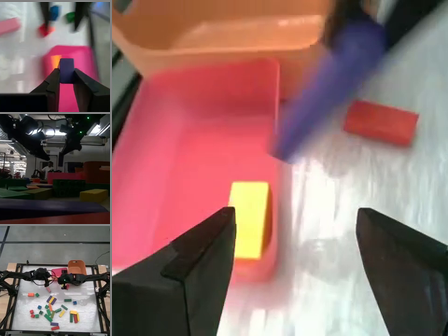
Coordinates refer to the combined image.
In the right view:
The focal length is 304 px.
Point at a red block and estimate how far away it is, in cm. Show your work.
Pixel: (381, 121)
Endpoints: (346, 114), (415, 131)
Size in pixels = √((415 − 346)² + (131 − 114)²) = 71 px
Physical size ≈ 6.0 cm
Distance from the camera = focal length × physical size / size in pixels = 304 × 6.0 / 71 = 25.7 cm
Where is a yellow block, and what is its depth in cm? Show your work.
Pixel: (249, 218)
Endpoints: (249, 181), (249, 259)
Size in pixels = 259 − 181 = 78 px
Physical size ≈ 5.1 cm
Distance from the camera = focal length × physical size / size in pixels = 304 × 5.1 / 78 = 19.9 cm
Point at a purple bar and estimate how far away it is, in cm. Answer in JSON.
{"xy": [327, 89], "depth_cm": 11.5}
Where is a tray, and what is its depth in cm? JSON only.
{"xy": [183, 168], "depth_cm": 29.3}
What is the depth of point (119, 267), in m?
0.20
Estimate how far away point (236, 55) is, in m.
0.26
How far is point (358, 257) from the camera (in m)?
0.22
